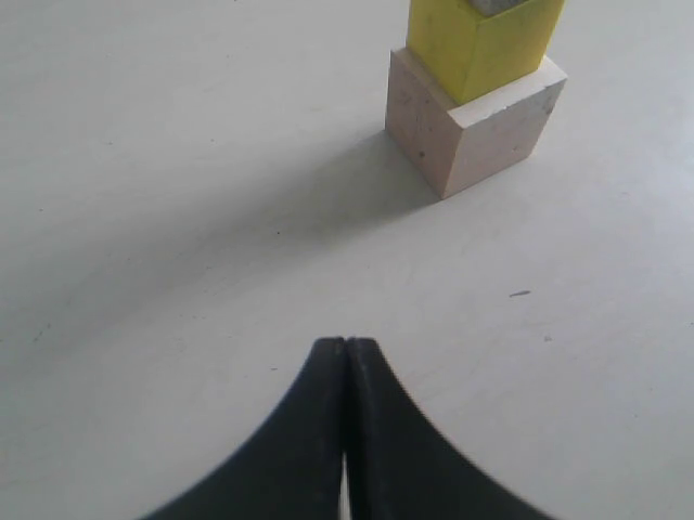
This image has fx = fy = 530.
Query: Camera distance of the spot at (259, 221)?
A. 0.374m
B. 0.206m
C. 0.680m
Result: A
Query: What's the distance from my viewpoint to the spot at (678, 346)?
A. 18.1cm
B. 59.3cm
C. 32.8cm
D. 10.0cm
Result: C
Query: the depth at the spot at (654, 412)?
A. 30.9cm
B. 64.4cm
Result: A
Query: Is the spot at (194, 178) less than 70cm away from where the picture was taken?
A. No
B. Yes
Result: B
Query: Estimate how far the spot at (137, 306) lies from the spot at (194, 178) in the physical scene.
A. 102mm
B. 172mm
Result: A
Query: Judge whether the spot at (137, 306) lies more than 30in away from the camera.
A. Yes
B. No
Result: B
